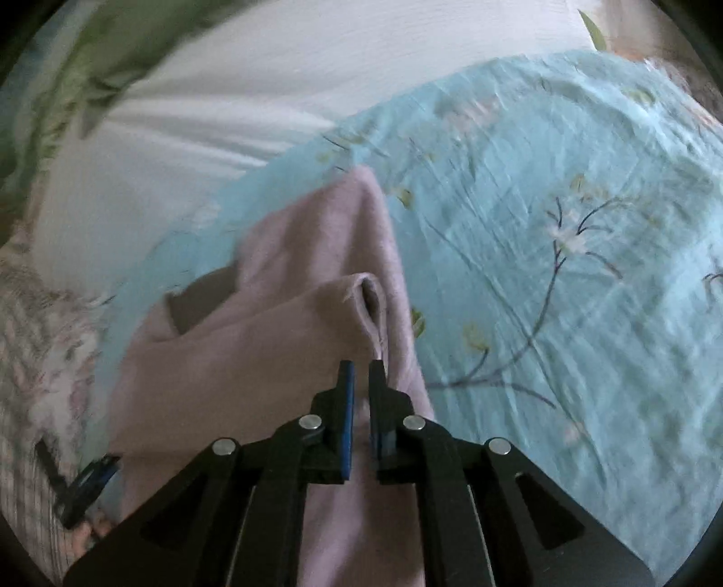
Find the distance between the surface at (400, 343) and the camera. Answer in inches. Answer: 5.6 inches
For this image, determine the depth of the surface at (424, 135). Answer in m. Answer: 0.240 metres
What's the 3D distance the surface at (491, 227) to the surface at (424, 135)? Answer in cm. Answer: 14.0 centimetres
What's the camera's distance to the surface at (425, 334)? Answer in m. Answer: 0.155 metres
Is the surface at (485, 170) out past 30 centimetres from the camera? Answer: no
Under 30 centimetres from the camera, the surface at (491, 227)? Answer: yes
